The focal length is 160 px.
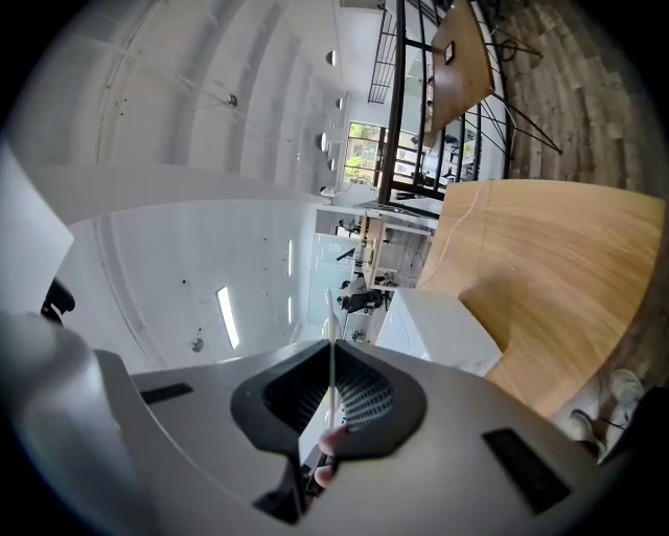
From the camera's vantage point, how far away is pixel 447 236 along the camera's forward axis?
0.615 m

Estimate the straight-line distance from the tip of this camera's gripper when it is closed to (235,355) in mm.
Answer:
4756

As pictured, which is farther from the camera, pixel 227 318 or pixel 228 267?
pixel 228 267

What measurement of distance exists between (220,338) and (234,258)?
1.842 m

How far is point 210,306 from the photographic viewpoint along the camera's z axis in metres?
2.568

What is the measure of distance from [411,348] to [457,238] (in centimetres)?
49.1

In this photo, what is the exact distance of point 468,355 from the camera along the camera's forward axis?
0.265 metres

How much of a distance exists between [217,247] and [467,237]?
138.43 inches

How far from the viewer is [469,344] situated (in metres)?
0.292

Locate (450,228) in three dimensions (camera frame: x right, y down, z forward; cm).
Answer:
(51.2, -16.6, 60.5)

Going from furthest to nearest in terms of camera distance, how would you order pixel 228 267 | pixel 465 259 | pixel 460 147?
pixel 228 267 → pixel 460 147 → pixel 465 259

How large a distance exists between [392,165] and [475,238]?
77.9 centimetres

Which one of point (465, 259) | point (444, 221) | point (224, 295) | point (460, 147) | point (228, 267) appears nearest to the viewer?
point (465, 259)

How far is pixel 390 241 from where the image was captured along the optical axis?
12.884 feet

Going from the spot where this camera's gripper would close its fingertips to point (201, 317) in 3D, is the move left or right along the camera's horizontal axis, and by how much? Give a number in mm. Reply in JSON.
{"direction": "left", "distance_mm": 2481}

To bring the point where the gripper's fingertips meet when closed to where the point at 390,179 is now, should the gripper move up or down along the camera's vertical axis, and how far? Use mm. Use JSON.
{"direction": "up", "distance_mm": 650}

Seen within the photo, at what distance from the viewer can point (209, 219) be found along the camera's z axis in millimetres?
2288

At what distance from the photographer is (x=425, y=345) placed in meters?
0.290

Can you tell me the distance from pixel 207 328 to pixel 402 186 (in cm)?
378.8

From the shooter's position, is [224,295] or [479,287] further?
[224,295]

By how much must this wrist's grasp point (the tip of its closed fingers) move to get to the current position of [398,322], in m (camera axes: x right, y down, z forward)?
(0.202, 0.123, 0.344)

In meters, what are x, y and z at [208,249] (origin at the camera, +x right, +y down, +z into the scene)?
(-2.298, -0.293, 2.405)

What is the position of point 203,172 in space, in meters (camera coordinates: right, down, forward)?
(-0.813, -0.577, 0.717)

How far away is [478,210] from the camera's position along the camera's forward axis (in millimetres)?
432

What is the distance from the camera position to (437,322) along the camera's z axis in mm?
361

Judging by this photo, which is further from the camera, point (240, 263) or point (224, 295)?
point (240, 263)

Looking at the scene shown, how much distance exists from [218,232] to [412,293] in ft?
10.963
